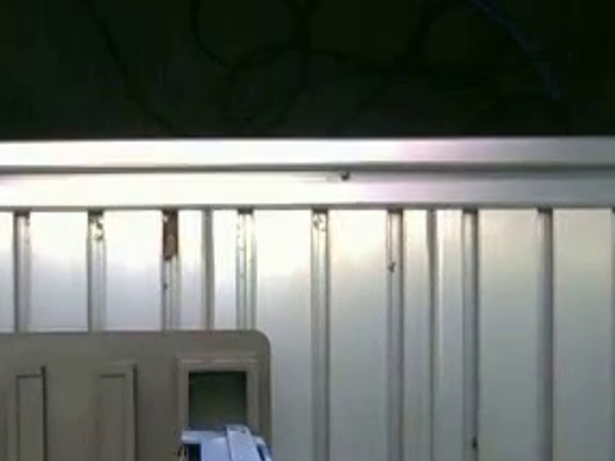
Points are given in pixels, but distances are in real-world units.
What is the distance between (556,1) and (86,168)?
43.46 inches

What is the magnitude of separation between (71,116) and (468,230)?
94.3 centimetres

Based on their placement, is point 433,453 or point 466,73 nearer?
point 433,453

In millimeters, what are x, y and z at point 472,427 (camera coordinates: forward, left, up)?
(466, -88, -106)

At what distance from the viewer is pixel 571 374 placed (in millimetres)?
475

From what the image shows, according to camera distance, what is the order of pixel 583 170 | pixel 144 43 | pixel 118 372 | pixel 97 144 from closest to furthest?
pixel 118 372 → pixel 97 144 → pixel 583 170 → pixel 144 43

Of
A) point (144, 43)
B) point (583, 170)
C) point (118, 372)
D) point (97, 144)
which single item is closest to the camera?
point (118, 372)

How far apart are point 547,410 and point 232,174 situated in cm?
21.1

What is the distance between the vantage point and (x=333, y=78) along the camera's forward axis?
52.77 inches

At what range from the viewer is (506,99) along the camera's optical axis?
54.01 inches

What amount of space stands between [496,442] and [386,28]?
3.221 feet

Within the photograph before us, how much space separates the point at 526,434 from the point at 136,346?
214 mm

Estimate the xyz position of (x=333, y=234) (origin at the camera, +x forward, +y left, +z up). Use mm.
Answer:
(465, -13, -3)

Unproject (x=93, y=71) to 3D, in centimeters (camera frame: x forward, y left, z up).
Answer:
(129.8, 32.8, 24.2)

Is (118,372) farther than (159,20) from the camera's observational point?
No

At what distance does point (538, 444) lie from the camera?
469 millimetres

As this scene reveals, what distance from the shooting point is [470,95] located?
136.5 cm

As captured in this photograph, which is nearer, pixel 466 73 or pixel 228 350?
pixel 228 350

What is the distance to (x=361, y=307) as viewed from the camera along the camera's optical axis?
0.46 m

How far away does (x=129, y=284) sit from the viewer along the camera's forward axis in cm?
44.8

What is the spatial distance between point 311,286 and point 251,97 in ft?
2.94

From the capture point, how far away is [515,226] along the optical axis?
18.82 inches

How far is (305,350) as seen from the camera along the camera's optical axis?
1.500ft
